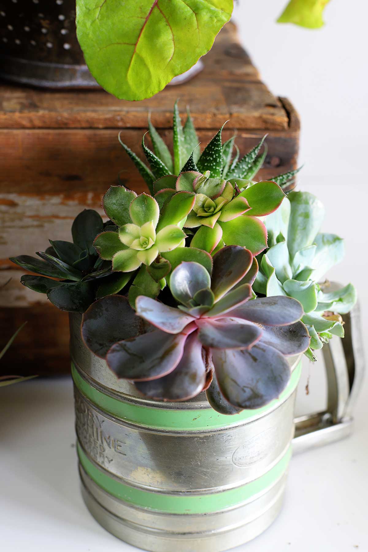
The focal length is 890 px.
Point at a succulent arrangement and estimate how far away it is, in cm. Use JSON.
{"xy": [200, 275], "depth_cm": 40.9}
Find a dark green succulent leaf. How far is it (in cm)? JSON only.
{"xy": [178, 141], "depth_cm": 50.2}
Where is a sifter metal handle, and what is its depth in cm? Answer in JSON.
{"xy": [337, 389], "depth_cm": 58.3}
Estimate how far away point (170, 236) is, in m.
0.414
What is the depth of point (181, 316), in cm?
40.4
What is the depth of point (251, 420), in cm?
46.2
